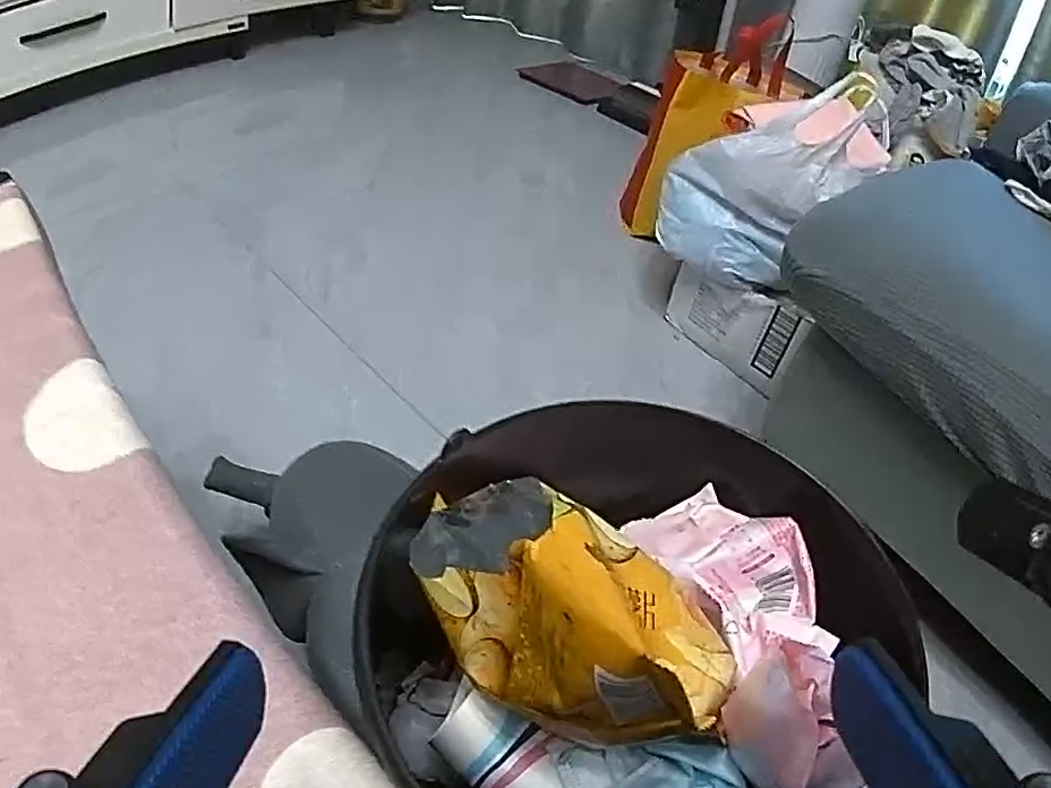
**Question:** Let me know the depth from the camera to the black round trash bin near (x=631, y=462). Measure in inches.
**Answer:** 13.0 inches

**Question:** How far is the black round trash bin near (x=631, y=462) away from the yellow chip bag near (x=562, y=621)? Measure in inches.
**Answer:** 5.4 inches

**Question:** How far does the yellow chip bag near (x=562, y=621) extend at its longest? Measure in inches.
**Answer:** 5.1 inches

